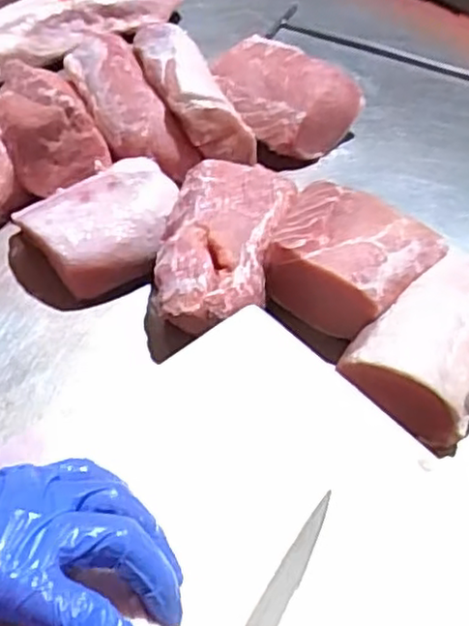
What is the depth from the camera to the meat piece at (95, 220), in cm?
67.3
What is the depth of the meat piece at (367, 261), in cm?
64.3
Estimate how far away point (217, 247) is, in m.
0.61
